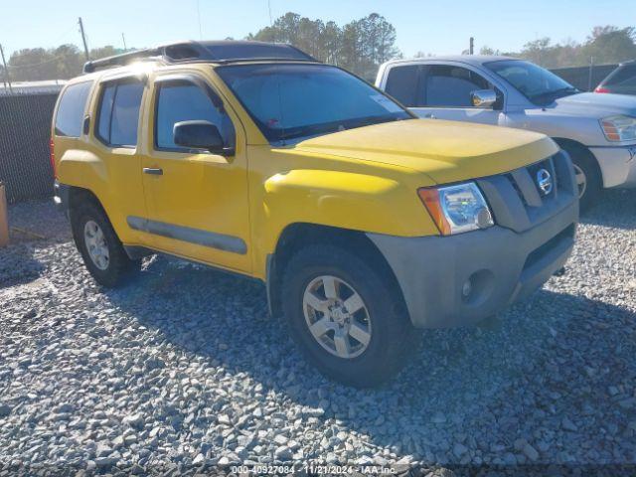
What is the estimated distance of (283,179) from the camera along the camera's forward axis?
321 centimetres

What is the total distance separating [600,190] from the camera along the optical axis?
615 centimetres

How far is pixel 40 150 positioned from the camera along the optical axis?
1057cm

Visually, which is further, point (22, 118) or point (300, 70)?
point (22, 118)

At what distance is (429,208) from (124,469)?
197cm

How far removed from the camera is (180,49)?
174 inches

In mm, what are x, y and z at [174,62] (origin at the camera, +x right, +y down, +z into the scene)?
(-1105, -1357, 4301)

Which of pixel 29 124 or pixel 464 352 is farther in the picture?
pixel 29 124

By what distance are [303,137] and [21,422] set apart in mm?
2355

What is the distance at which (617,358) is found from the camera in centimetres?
333

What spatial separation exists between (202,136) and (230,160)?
0.24 meters

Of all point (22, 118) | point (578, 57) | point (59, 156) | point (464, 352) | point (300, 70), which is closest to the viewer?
point (464, 352)

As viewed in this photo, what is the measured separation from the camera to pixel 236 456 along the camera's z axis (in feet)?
9.00

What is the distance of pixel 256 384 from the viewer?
11.1 ft

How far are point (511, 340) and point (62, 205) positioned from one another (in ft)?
13.8

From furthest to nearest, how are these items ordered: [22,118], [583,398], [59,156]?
[22,118] → [59,156] → [583,398]

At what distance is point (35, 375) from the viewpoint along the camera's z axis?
12.2 feet

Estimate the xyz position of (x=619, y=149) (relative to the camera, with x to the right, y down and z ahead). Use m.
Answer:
(3.16, -0.93, 5.86)

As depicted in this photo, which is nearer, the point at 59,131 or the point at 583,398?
the point at 583,398

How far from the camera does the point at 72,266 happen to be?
20.0ft

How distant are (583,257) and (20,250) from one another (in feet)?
21.2

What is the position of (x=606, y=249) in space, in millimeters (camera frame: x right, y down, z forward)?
(2734, 108, 5293)

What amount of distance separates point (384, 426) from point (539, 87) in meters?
5.31
